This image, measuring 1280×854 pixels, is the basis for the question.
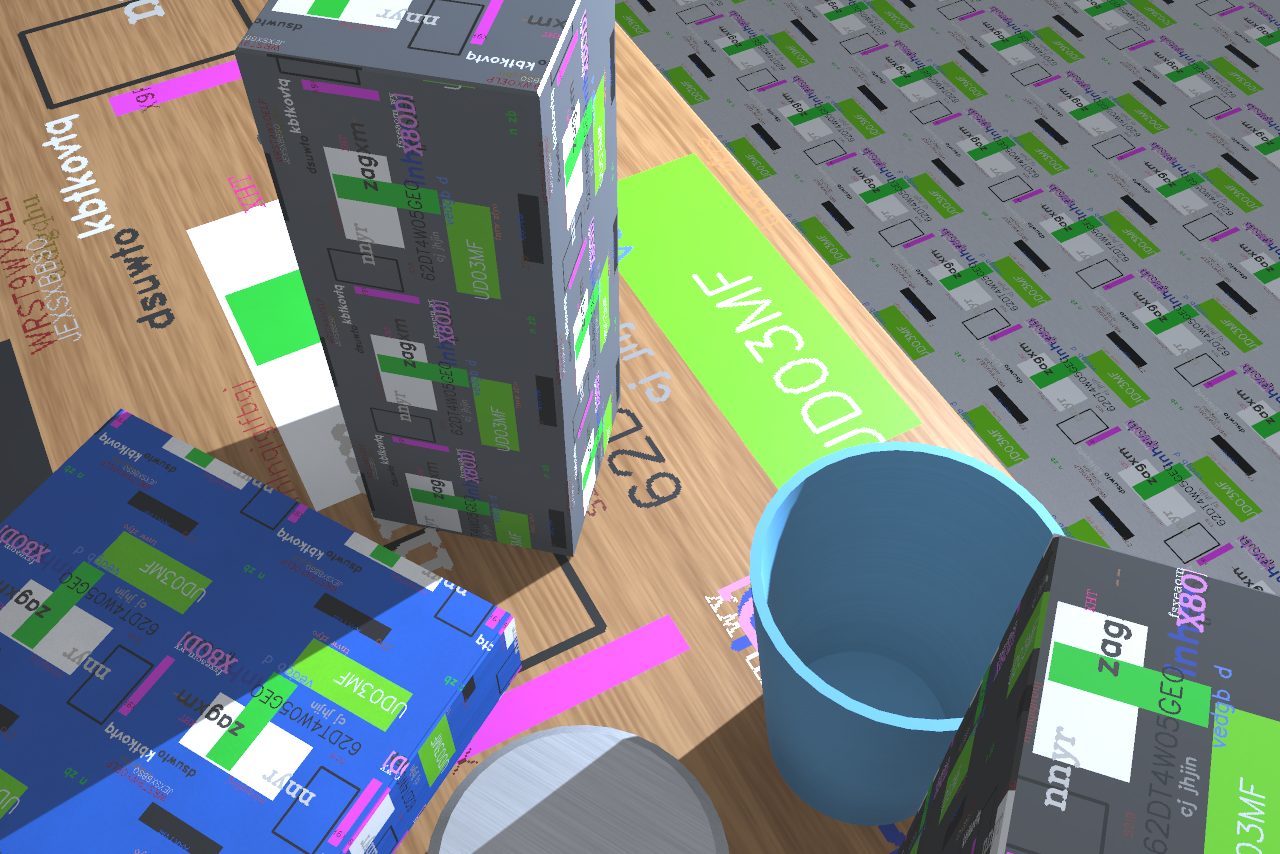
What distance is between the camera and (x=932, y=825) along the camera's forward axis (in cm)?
26.1

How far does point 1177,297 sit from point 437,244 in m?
1.58

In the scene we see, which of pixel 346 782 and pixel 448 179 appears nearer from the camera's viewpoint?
pixel 448 179

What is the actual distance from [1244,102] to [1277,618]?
202.2cm

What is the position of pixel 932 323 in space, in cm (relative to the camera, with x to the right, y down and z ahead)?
(38.6, -13.7, 168.2)

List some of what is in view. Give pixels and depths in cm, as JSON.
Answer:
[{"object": "box", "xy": [455, 244], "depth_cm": 33.5}]

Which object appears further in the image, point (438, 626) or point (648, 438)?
point (648, 438)

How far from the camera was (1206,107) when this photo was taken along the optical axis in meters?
1.95

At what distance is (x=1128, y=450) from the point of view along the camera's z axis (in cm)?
155.8

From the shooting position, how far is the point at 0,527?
16.32 inches

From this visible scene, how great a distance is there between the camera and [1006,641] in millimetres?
225

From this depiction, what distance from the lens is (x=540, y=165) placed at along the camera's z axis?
306 millimetres

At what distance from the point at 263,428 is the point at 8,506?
0.09 metres

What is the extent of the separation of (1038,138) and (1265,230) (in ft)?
1.12

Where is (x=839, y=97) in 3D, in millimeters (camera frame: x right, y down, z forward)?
(307, -508, 1962)

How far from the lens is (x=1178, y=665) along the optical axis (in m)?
0.19

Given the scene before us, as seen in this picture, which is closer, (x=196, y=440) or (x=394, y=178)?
(x=394, y=178)

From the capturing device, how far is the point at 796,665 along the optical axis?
31.5 cm
